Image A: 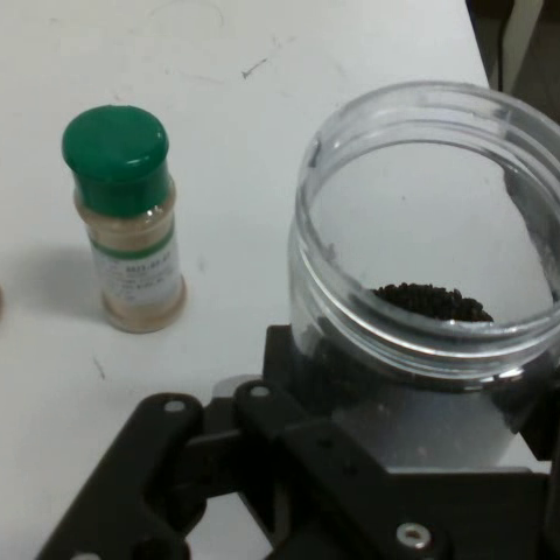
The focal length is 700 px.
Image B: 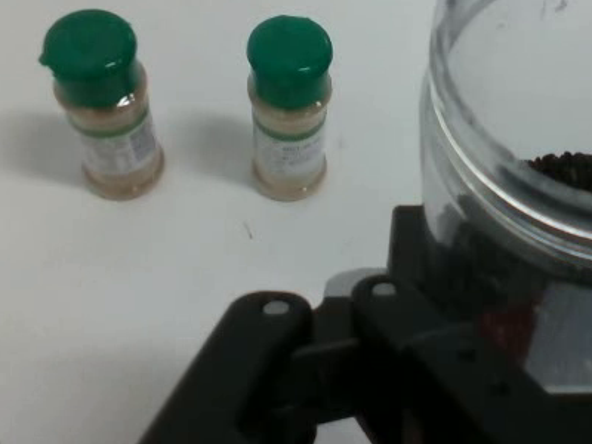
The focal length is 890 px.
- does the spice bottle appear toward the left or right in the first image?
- left
